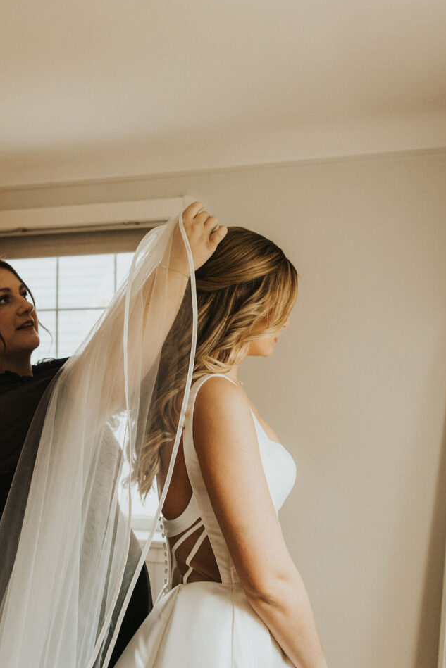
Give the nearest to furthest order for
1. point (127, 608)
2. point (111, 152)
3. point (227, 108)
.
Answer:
1. point (127, 608)
2. point (227, 108)
3. point (111, 152)

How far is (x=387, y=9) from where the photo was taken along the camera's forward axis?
61.2 inches

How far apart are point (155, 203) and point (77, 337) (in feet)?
2.36

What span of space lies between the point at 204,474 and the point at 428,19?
56.1 inches

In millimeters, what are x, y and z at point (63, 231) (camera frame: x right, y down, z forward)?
(-742, -478, 2632)

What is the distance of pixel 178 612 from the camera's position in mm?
999

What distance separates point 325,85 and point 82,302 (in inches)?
56.2

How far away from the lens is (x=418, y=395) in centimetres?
214

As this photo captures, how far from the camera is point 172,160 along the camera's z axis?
8.16 ft

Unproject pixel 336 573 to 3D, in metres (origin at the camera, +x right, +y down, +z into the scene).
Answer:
(0.43, 0.90, 2.16)

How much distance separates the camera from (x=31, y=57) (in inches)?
70.2

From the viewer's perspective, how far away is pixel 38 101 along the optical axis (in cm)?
206

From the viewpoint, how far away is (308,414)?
2.24 meters

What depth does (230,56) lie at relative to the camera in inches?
70.3

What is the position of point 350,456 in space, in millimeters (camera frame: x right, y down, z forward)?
(487, 468, 2182)

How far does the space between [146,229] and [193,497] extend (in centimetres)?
172

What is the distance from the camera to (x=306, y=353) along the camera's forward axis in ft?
7.43

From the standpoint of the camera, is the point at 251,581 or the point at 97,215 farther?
the point at 97,215

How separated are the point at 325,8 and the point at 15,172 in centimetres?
171

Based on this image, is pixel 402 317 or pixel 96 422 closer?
pixel 96 422

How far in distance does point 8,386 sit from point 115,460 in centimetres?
27

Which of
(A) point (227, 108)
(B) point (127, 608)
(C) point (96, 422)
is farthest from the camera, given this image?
(A) point (227, 108)

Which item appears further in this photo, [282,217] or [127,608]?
[282,217]
